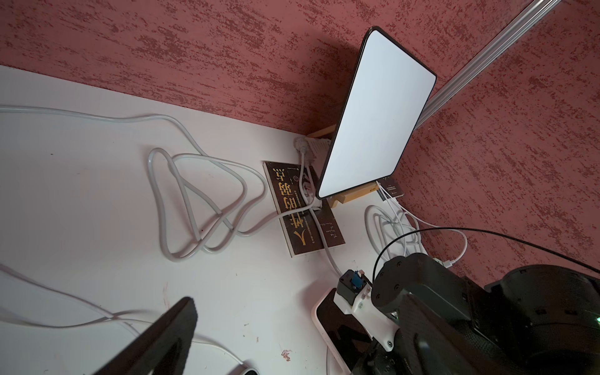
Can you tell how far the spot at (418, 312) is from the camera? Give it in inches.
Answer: Around 3 inches.
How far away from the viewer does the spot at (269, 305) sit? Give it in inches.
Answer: Roughly 13 inches from the viewpoint.
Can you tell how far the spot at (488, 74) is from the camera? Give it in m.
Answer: 0.62 metres or so.
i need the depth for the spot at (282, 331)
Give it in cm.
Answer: Maybe 32 centimetres.
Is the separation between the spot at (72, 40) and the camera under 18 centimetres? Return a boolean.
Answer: false
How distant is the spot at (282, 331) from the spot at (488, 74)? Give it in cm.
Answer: They're about 83 centimetres apart.
